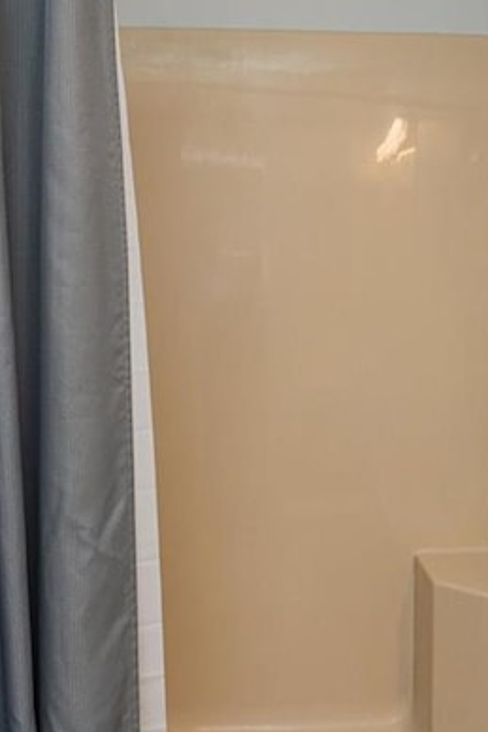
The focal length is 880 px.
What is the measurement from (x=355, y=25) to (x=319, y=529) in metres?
1.30

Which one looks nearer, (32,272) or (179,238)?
(32,272)

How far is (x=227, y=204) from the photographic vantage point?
2.26 metres

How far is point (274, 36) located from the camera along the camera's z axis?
7.33 ft

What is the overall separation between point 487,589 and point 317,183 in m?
1.09

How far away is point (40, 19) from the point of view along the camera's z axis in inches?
57.0

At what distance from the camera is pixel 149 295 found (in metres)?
2.27

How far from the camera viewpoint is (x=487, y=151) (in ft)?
7.42

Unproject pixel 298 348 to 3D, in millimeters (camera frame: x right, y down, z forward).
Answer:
(146, -47, 2282)

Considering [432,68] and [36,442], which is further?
[432,68]

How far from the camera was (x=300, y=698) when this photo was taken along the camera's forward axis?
230 cm

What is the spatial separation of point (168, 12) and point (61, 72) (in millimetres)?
958

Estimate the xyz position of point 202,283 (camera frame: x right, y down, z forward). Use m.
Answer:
(-0.10, -0.21, 2.27)

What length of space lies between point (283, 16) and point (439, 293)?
0.81 metres

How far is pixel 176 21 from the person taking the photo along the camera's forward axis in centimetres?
223

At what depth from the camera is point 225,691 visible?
230 cm

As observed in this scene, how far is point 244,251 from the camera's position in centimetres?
227

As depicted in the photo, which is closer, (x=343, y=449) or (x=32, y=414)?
(x=32, y=414)

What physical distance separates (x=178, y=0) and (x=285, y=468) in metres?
1.22

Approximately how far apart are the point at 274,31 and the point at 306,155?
1.05ft

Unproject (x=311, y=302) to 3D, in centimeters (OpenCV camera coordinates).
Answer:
(18, -16, 227)
